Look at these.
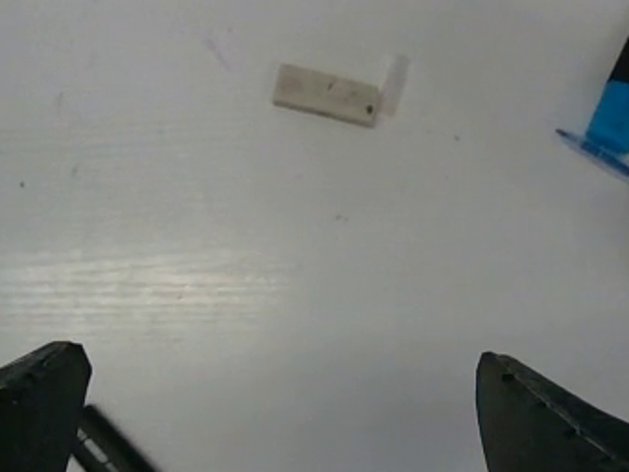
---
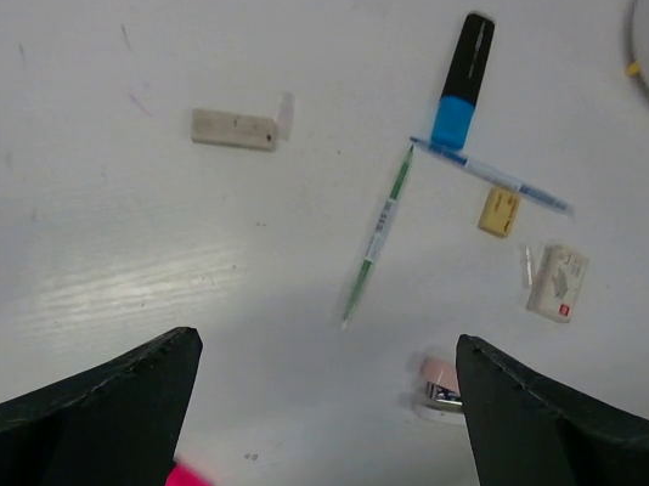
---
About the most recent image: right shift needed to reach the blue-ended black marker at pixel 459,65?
Yes
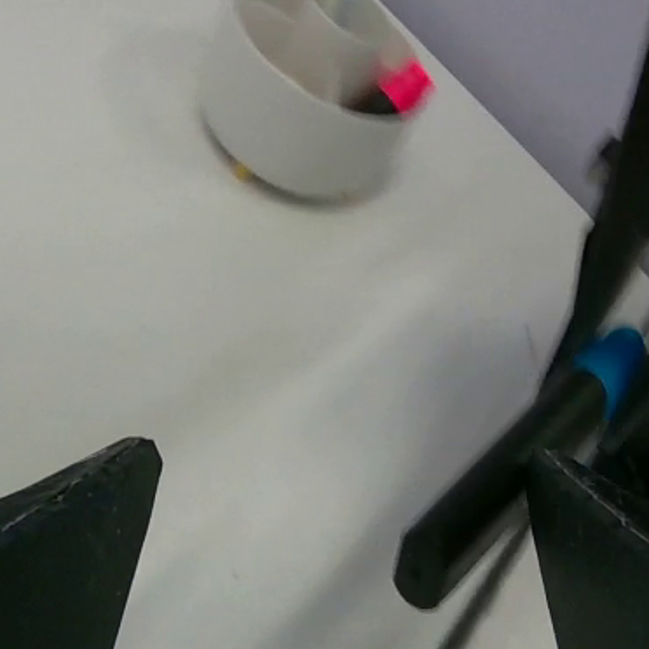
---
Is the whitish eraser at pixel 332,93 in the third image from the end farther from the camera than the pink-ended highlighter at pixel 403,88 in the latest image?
No
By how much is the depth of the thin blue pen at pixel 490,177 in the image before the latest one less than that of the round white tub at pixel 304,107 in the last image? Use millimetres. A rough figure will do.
59 mm
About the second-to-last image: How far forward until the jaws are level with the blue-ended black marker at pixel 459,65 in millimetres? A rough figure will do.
267 mm
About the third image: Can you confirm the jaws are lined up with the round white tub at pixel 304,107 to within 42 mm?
No
